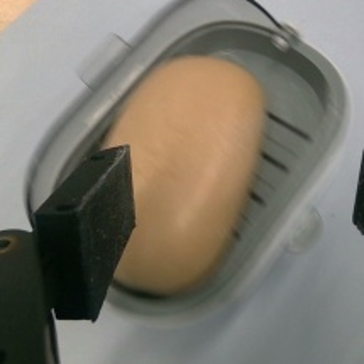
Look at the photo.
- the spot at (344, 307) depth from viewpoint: 167 millimetres
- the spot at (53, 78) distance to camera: 205 millimetres
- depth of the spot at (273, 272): 174 millimetres
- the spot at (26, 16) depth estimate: 214 millimetres
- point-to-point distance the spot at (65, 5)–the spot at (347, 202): 189 millimetres
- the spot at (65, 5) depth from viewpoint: 215 millimetres
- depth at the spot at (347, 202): 178 millimetres
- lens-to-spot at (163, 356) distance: 170 millimetres
